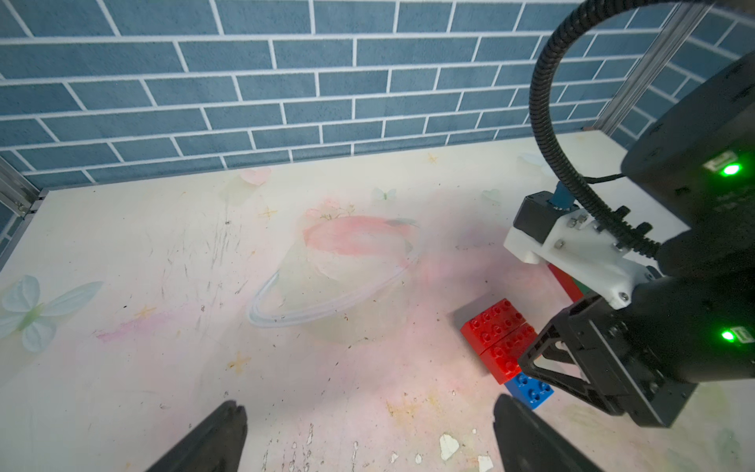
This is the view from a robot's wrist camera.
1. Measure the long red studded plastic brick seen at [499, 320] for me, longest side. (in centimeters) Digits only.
6.5
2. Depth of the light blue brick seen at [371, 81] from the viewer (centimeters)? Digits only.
44.2
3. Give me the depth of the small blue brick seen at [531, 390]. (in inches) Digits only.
10.4
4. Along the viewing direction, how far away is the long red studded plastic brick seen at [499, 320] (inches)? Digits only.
11.4
